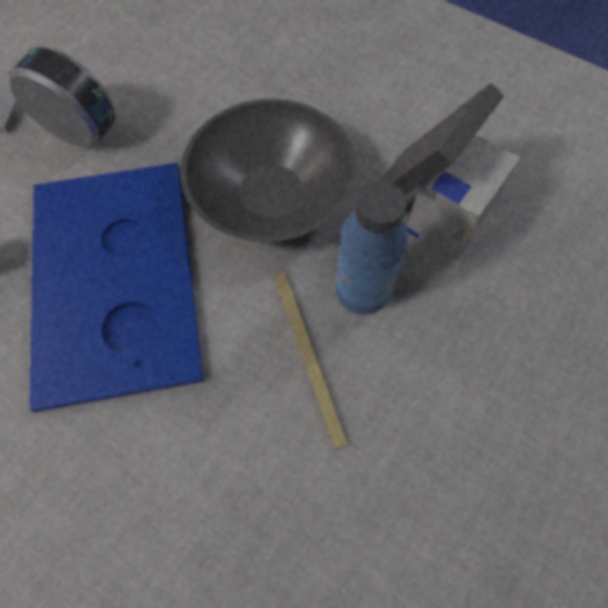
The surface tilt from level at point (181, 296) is 0 deg.
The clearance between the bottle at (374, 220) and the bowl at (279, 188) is 2.8 cm.
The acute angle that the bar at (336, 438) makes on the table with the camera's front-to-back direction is 18 deg.
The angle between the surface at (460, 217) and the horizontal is 89 deg.
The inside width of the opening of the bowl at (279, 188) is 13.7 cm.
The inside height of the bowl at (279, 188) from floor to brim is 3.4 cm.
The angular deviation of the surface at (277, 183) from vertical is 90 deg.
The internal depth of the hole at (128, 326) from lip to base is 0.7 cm.
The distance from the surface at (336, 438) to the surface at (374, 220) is 16.3 cm.
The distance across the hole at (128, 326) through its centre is 4.3 cm.
